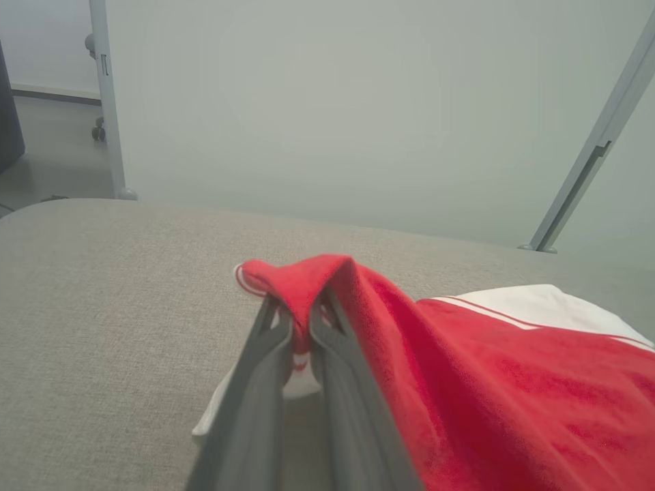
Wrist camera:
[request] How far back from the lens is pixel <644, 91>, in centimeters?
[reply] Approximately 68 cm.
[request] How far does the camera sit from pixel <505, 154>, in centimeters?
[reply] Approximately 73 cm.
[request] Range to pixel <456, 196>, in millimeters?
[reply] Approximately 774 mm.
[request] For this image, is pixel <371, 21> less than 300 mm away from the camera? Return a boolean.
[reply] False
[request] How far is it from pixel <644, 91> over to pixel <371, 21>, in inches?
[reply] Approximately 22 in.
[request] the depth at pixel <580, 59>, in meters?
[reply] Approximately 0.65 m.
